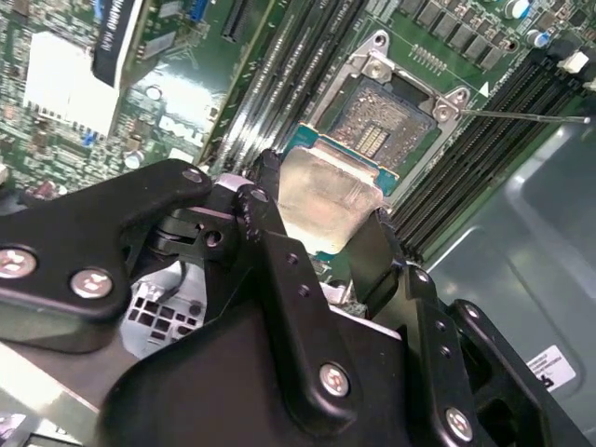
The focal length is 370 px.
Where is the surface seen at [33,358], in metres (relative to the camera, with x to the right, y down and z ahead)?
(-0.039, 0.021, 0.055)

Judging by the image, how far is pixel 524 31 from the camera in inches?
7.28

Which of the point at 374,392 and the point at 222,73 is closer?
the point at 374,392

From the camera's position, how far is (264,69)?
195 millimetres

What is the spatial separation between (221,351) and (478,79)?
0.20 m

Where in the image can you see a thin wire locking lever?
(521, 117)

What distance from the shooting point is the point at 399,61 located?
19.4 centimetres

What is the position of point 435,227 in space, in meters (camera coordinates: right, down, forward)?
(0.095, 0.004, 0.252)

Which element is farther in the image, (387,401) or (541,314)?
(541,314)

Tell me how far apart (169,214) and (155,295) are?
0.772 ft

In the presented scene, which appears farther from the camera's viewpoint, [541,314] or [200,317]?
[200,317]

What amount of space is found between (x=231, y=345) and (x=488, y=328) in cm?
7.9

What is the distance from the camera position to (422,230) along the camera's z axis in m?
0.25

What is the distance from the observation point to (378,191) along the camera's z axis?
144 millimetres

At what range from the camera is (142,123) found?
0.702 feet

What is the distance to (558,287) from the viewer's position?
0.18 meters

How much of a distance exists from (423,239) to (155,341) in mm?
212

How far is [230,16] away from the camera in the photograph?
0.17 meters
